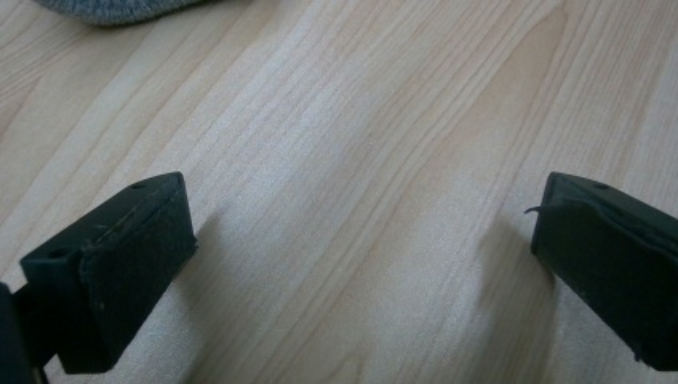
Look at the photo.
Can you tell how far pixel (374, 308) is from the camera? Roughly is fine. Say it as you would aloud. Eighty-nine millimetres
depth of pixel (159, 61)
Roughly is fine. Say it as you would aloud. One hundred twenty-one millimetres
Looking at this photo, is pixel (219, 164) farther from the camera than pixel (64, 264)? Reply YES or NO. YES
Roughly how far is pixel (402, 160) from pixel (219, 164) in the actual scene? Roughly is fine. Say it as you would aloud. Fifty-five millimetres
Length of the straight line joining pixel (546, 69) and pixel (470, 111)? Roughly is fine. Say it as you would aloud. Thirty-four millimetres
